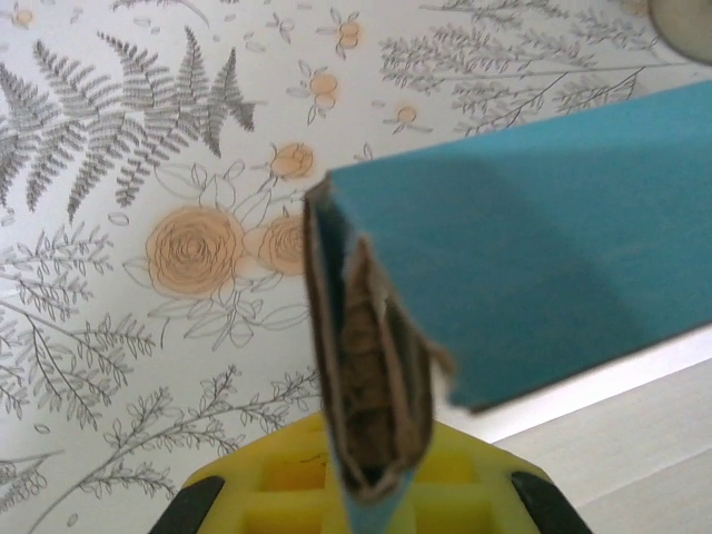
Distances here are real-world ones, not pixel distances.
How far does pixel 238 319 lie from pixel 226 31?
0.149 meters

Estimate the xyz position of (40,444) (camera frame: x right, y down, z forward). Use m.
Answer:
(-0.115, 0.064, 0.154)

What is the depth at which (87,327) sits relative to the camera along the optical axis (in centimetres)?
16.8

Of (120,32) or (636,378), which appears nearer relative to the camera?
(636,378)

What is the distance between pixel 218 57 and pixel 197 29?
0.071 feet

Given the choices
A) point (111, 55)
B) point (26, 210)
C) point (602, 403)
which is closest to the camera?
point (602, 403)

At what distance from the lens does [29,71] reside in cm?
20.6

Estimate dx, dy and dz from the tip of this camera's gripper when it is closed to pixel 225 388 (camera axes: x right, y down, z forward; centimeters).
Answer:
(-5.2, 1.1, 6.8)

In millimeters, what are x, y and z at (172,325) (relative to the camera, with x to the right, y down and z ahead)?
(-73, 23, 169)

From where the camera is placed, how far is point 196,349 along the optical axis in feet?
0.546

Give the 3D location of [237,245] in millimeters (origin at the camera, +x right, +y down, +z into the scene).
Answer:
(-51, -9, 180)

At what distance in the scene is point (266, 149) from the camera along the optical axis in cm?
19.6

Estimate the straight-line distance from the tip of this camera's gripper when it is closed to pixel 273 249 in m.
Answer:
0.103

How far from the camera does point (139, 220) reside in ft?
0.600

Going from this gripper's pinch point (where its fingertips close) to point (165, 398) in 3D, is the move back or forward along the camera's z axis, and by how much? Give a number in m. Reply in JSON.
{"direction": "forward", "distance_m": 0.067}

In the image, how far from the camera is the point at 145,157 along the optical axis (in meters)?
0.193

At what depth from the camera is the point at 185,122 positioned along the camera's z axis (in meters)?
0.199

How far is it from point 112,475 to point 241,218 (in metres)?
0.107

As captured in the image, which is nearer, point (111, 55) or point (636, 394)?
point (636, 394)

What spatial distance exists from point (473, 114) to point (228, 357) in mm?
154

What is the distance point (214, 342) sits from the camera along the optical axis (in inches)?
6.59

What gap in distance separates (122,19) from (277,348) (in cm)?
18.8

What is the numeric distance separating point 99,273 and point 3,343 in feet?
0.139

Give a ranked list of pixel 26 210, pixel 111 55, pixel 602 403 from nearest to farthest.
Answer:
pixel 602 403
pixel 26 210
pixel 111 55

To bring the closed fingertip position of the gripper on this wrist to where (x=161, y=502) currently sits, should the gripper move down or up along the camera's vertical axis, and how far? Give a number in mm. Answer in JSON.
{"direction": "down", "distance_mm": 47}

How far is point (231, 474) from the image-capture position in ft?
0.211

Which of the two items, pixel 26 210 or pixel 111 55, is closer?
pixel 26 210
